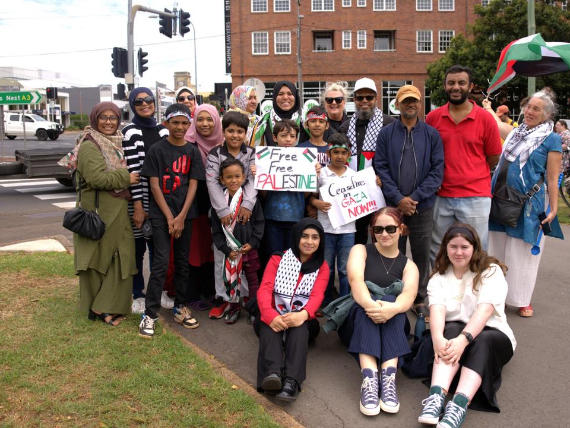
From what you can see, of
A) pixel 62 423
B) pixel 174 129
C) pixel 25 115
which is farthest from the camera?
pixel 25 115

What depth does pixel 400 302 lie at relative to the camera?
4.11 metres

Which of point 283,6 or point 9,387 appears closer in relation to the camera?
point 9,387

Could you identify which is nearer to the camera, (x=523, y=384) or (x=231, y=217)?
(x=523, y=384)

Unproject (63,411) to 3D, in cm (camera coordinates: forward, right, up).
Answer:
(362, -141, -127)

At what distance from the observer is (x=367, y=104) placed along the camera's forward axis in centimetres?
568

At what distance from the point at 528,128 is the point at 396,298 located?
248 cm

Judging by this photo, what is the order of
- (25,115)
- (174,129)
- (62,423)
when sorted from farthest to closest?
(25,115) → (174,129) → (62,423)

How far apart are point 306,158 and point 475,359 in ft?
8.12

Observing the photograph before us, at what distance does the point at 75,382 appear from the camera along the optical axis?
13.2 feet

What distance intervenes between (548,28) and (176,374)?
126 feet

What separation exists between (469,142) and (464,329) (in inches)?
75.6

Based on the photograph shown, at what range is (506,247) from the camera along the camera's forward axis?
5.61 metres

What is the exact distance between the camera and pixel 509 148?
546 cm

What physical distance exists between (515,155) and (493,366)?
2474mm

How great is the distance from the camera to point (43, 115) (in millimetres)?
60485

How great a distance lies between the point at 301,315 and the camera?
416cm

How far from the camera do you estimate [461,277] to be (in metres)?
4.21

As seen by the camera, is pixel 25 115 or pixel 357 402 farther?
pixel 25 115

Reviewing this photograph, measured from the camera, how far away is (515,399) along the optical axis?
3803 millimetres

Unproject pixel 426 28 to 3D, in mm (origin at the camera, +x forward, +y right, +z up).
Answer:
(45648, 11840, 15533)

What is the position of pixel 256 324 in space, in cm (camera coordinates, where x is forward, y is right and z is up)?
(447, -23, -89)

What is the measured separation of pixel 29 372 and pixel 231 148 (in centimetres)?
253
